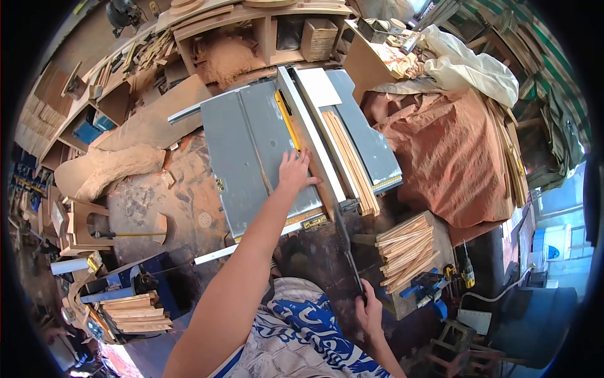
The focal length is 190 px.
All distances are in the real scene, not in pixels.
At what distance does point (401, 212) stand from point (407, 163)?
75.7 cm

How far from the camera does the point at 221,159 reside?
2.040ft

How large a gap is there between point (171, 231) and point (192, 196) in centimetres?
37.3

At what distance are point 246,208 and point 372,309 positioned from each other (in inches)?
18.69

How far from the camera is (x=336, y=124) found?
0.66m

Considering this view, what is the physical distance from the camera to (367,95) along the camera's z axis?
1.14 metres

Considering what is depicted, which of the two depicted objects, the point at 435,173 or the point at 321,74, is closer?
the point at 321,74

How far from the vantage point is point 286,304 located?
16.81 inches

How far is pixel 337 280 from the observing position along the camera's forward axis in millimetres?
1485

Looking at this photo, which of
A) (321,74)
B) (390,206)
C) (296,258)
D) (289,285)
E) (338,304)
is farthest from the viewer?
(390,206)

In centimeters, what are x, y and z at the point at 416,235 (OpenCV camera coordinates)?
(70.6, 23.6, 104.7)

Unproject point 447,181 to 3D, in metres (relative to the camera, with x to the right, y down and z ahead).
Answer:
(0.841, -0.095, 0.903)

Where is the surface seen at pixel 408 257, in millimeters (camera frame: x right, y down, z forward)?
(629, 356, 1010)

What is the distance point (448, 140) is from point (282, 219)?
3.218 feet

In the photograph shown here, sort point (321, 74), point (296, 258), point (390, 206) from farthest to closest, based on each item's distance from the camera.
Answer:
point (390, 206) > point (296, 258) > point (321, 74)

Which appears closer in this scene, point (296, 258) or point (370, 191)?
point (370, 191)

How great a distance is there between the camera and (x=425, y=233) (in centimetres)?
105.4

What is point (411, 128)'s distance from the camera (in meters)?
0.96

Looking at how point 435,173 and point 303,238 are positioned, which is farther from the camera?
point 303,238

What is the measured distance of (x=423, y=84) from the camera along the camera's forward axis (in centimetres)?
80.4

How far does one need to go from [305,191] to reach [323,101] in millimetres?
361

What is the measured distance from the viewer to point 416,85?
827 millimetres

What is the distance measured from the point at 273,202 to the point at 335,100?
1.742ft
